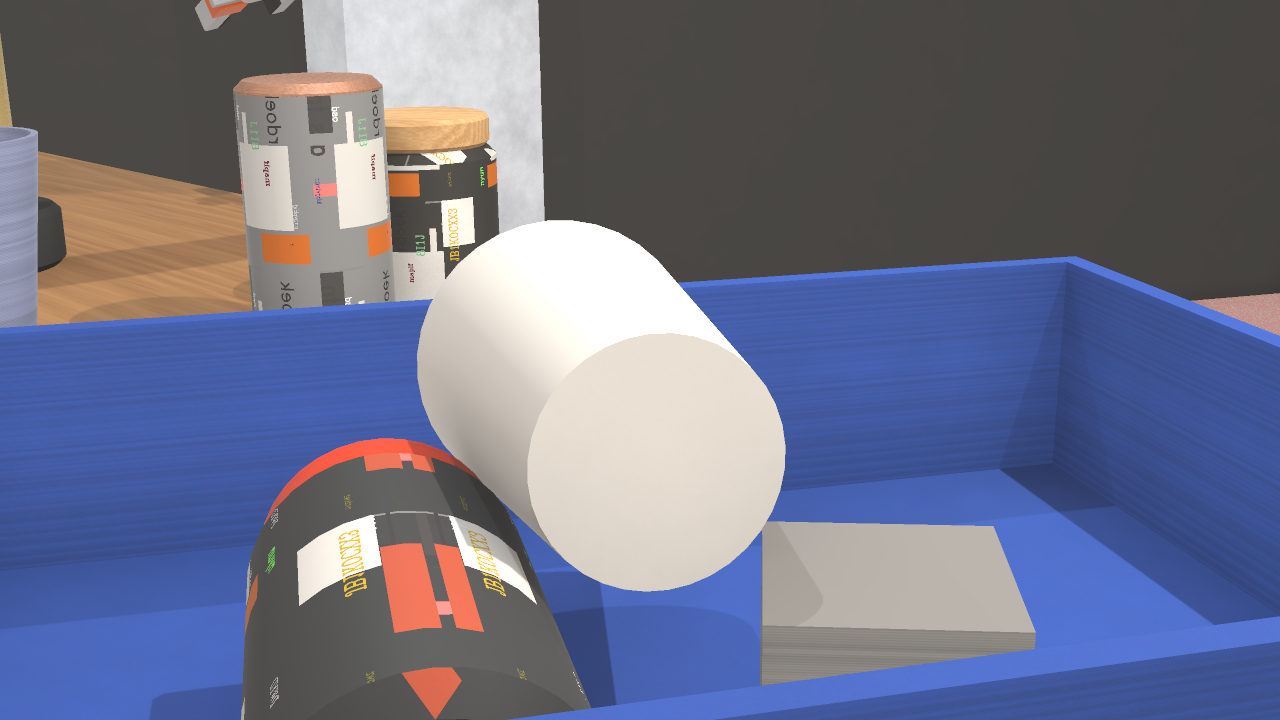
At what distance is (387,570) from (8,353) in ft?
0.648

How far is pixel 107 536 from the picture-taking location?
16.94 inches

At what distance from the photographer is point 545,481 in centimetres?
28.8

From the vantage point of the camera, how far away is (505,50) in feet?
6.661

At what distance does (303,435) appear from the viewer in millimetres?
436

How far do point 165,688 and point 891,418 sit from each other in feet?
0.807

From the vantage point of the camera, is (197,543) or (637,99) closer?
(197,543)

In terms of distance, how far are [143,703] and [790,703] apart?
0.206 meters

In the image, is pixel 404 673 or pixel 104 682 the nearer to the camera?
pixel 404 673

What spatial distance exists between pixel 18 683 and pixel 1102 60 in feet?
10.674

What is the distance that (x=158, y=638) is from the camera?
38.3 cm

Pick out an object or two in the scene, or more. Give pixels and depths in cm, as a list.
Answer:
- jar [397,598]: 25.7 cm

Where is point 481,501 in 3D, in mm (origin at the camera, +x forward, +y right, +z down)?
(321, -35, 32)

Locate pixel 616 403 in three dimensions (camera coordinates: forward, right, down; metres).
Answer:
(0.288, -0.005, 0.009)

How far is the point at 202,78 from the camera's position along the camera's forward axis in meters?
2.775

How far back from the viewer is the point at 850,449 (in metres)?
0.482

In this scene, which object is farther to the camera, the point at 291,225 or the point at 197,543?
the point at 291,225

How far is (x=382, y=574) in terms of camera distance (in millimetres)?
267
